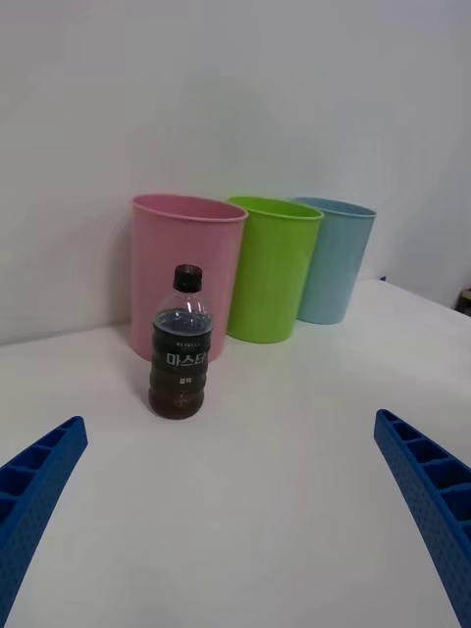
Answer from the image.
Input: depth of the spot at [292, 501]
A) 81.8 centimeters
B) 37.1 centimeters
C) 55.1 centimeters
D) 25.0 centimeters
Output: B
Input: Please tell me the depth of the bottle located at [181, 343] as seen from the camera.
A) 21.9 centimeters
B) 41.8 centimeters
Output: B
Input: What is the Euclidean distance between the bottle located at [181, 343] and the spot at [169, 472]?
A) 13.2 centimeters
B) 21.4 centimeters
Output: A
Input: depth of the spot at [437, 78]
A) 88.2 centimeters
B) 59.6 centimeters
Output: A
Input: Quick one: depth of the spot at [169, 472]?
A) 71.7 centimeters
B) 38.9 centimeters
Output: B
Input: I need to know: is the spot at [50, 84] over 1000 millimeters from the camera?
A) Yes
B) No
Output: B
